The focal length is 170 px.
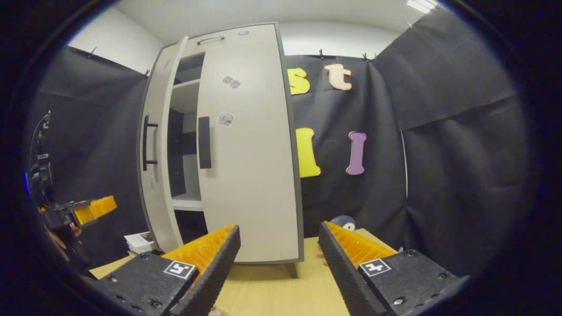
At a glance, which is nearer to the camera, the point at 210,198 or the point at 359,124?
the point at 210,198

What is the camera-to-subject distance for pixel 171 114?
0.618 meters

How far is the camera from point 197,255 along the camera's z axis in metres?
0.084

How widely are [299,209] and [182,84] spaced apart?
1.873ft

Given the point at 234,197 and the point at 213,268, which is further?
the point at 234,197

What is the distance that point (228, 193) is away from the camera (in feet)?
1.376

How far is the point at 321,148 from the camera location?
972mm

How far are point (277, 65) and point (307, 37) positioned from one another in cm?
106.8

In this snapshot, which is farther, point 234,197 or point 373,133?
point 373,133

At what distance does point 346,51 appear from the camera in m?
1.045

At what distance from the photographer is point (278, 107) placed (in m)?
0.440

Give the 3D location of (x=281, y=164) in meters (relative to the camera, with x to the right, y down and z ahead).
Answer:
(0.000, 0.018, 0.435)

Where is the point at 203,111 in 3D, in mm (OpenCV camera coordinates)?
(-218, -151, 426)

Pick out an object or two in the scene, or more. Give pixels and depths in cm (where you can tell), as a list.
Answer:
- tabletop (274, 303)
- cabinet (253, 40): 45.3 cm

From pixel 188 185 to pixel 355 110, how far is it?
3.569ft

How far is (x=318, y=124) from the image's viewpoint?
3.202ft

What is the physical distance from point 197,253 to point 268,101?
431mm

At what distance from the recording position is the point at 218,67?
0.440 metres
